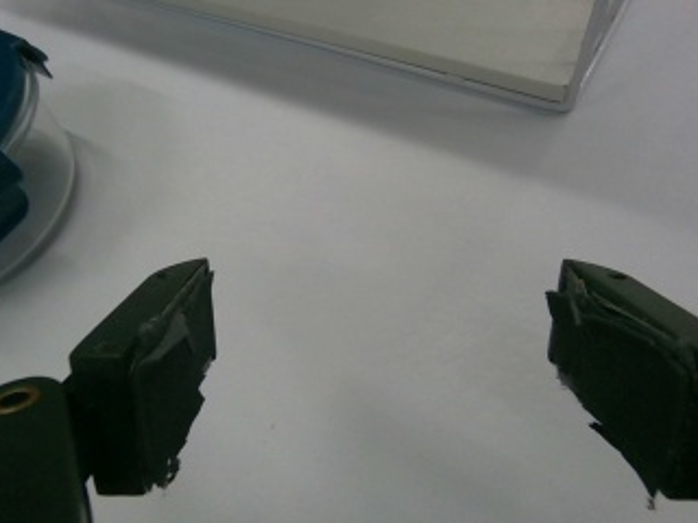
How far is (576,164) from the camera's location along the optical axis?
21.2 cm

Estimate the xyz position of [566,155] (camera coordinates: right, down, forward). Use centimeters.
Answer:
(9.8, -4.8, 21.5)

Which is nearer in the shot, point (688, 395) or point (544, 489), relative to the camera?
point (688, 395)

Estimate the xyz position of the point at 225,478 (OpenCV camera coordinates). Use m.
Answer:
(-0.045, 0.079, 0.171)

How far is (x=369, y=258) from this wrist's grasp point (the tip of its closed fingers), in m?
0.09

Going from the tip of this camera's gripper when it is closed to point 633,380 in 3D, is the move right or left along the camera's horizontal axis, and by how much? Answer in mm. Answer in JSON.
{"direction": "right", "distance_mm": 38}

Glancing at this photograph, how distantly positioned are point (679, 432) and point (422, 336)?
0.12 meters

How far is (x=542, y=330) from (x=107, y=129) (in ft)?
0.86

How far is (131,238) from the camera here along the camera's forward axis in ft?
0.77

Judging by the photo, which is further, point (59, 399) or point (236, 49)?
point (236, 49)

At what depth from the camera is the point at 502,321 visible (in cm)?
18.3

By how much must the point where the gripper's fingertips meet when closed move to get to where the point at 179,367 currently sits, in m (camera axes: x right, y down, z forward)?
(-0.035, 0.009, -0.034)

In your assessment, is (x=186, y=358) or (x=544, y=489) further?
(x=544, y=489)

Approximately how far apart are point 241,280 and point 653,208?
0.580ft

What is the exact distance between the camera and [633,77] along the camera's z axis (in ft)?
0.75

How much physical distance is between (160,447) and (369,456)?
0.11 m

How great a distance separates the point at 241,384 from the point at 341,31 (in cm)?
19.9

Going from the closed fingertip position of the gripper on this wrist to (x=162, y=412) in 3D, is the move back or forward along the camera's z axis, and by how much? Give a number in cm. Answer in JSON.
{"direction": "back", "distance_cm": 4.1}

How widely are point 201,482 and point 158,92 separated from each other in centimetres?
22.8

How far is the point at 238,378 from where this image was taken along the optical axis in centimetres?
18.9

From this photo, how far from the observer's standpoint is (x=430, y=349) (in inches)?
7.16

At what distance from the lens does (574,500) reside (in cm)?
15.1

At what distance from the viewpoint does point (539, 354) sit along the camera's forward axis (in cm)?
17.4

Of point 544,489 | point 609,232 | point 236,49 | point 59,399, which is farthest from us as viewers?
point 236,49

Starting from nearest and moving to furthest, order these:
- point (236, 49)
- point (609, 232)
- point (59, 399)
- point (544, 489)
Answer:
point (59, 399) < point (544, 489) < point (609, 232) < point (236, 49)

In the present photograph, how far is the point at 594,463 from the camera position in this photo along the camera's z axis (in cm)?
15.5

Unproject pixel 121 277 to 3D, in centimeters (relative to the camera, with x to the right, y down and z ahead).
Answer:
(-10.9, 0.8, 22.4)
